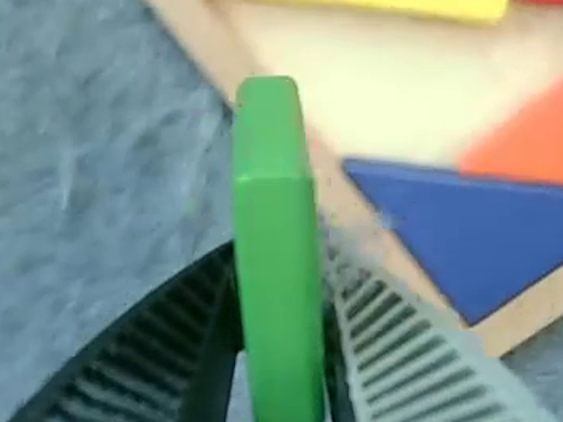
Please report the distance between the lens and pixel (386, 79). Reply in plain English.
I'd estimate 16.1 centimeters.
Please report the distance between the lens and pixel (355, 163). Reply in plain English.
I'd estimate 16.4 centimeters.
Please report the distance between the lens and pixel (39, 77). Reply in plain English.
I'd estimate 17.7 centimeters.
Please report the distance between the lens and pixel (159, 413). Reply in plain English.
I'd estimate 9.2 centimeters.
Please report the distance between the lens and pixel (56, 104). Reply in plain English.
I'd estimate 17.9 centimeters.
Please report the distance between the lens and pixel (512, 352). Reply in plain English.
I'd estimate 17.6 centimeters.
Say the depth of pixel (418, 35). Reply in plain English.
The depth is 15.7 centimeters.
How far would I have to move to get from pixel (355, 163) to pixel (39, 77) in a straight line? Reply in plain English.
Somewhere around 8.1 centimeters.
